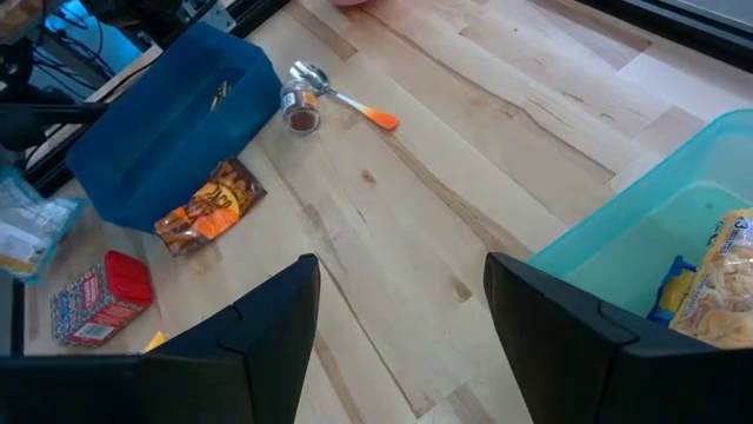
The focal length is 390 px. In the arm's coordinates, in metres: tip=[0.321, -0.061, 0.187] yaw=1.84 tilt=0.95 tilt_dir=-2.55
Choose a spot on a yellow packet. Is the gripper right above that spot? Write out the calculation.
Yellow packet: at (719, 283)
Spot straight below the gripper: (504, 365)
Error right in the image ≈ 0.114 m
Error up in the image ≈ 0.023 m
Image right, in the arm's axes = (cos(yaw), sin(yaw)) = (cos(1.84), sin(1.84)) = (-0.266, 0.964)
Image up, in the arm's axes = (-sin(yaw), cos(yaw)) = (-0.964, -0.266)
Move = error right × image right + error up × image up = 0.114 × (-0.266, 0.964) + 0.023 × (-0.964, -0.266) = (-0.052, 0.104) m
New position = tip + move = (0.321, -0.061) + (-0.052, 0.104) = (0.269, 0.043) m
Length of the move = √((-0.052)² + 0.104²) = 0.116 m
Lined up (within 0.02 m)? 0.116 ≥ 0.02, so no
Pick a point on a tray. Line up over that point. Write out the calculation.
Tray: at (637, 224)
Spot straight below the gripper: (504, 365)
Error right in the image ≈ 0.106 m
Error up in the image ≈ 0.089 m
Image right, in the arm's axes = (cos(yaw), sin(yaw)) = (cos(1.84), sin(1.84)) = (-0.266, 0.964)
Image up, in the arm's axes = (-sin(yaw), cos(yaw)) = (-0.964, -0.266)
Move = error right × image right + error up × image up = 0.106 × (-0.266, 0.964) + 0.089 × (-0.964, -0.266) = (-0.114, 0.079) m
New position = tip + move = (0.321, -0.061) + (-0.114, 0.079) = (0.207, 0.018) m
Length of the move = √((-0.114)² + 0.079²) = 0.139 m
Already lined up (within 0.02 m)? 0.139 ≥ 0.02, so no
